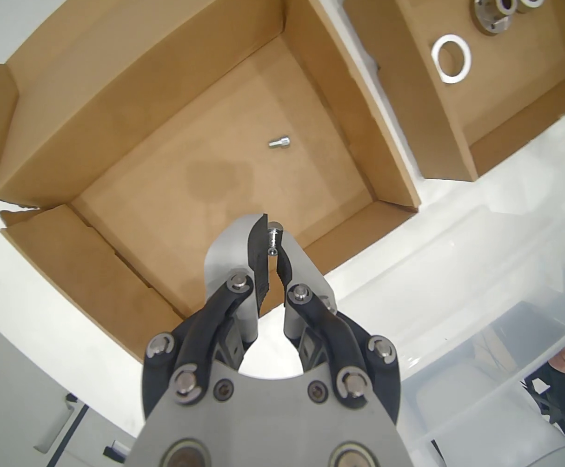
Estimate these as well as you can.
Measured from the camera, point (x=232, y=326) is eighty millimetres away.
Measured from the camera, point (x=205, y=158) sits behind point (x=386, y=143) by forty-five millimetres.
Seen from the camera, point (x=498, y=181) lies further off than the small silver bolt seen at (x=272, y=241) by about one hundred seventy-one millimetres.
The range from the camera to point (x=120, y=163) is two hundred twenty-three millimetres.
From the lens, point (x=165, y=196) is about two hundred thirty-nine millimetres away.
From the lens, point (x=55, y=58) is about two hundred twenty-nine millimetres away.
